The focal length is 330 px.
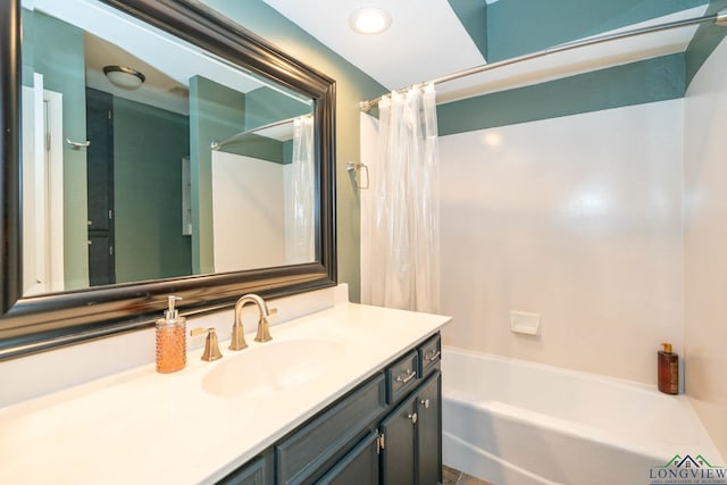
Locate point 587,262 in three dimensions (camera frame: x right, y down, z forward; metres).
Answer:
(1.39, 0.13, 2.04)

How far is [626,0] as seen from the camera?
62.6 inches

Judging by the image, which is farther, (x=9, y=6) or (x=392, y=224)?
(x=392, y=224)

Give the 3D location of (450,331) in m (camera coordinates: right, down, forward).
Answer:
(0.66, 0.68, 2.51)

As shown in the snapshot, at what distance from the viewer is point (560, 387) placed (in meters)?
2.09

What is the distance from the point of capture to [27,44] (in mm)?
790

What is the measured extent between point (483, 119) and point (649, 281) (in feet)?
4.65

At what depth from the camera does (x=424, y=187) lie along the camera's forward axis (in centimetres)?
180

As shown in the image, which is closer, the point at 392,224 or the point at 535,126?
the point at 392,224

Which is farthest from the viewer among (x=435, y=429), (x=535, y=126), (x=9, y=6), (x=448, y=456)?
(x=535, y=126)

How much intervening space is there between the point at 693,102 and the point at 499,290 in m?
1.41

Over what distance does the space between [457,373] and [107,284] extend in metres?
2.18

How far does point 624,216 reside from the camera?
1934 millimetres

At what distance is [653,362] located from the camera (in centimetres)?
189

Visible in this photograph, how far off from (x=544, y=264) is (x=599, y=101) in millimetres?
1029

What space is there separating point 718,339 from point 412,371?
1313 mm

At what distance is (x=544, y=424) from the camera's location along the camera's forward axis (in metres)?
1.54

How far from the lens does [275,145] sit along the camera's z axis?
152 cm

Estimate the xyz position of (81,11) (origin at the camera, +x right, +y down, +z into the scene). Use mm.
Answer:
(-777, -635, 907)

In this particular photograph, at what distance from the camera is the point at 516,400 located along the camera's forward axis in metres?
2.18

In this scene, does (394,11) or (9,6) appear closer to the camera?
(9,6)

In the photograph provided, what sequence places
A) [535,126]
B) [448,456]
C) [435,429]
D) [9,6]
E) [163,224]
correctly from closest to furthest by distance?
[9,6], [163,224], [435,429], [448,456], [535,126]

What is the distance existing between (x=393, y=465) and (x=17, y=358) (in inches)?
42.1
